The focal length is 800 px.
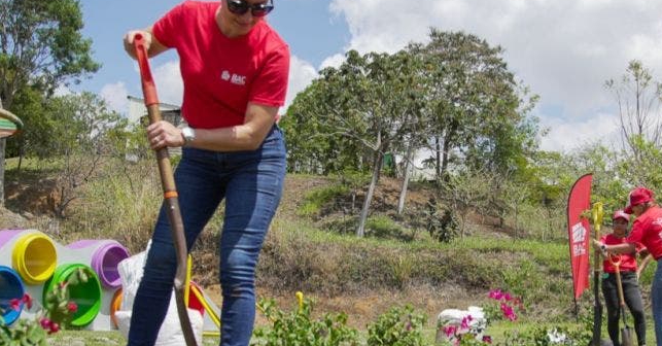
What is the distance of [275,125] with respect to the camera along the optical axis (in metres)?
3.33

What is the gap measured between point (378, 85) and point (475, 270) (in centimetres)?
999

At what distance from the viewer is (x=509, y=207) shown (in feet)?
100

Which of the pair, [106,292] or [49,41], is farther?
[49,41]

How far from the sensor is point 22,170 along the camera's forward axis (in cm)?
2965

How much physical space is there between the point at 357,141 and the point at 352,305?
12989 millimetres

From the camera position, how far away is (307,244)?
1956 cm

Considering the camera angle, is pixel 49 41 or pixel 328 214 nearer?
pixel 49 41

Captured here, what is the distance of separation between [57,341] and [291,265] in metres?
11.6

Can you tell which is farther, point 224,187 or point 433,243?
point 433,243

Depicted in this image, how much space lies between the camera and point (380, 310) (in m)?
18.3

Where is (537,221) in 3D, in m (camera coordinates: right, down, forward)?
(8.29, 1.97, 32.50)

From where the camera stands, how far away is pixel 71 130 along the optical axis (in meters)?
25.3

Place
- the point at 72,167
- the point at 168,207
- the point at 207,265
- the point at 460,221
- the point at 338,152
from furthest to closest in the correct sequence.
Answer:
the point at 338,152 > the point at 460,221 > the point at 72,167 > the point at 207,265 > the point at 168,207

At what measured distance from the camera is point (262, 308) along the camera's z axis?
383cm

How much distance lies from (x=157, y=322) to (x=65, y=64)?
81.4 feet

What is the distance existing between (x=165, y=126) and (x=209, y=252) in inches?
659

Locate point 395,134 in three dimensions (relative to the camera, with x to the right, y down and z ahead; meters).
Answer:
(2.33, -1.39, 29.01)

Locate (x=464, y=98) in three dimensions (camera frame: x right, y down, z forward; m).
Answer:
(5.14, -2.87, 31.08)

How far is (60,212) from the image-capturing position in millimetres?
24287

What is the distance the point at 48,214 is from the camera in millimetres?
24848

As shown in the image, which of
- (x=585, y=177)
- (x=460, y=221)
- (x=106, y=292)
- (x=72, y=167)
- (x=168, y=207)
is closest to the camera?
(x=168, y=207)

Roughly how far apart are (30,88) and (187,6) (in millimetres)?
25508
